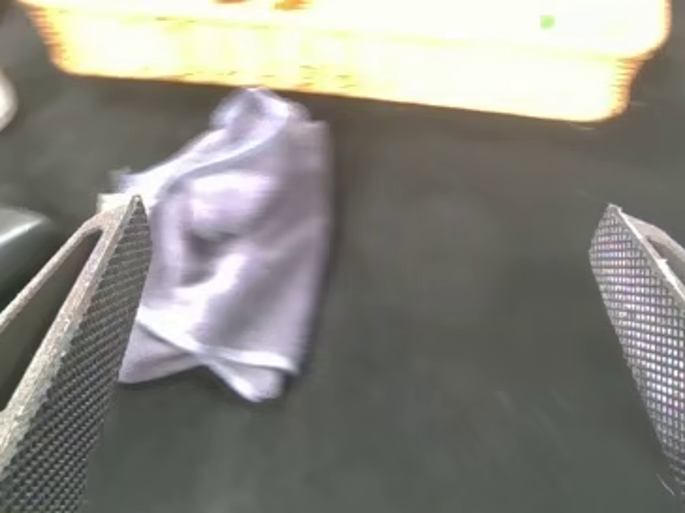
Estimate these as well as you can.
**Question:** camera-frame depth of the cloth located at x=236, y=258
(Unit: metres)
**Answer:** 0.321

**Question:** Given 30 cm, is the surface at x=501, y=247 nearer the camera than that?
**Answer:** no

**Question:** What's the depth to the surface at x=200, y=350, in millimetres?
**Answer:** 304

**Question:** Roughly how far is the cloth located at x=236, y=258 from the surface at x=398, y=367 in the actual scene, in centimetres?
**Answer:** 10.7

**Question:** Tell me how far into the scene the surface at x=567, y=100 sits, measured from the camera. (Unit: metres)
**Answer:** 0.388

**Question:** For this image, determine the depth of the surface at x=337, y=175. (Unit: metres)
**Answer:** 0.393

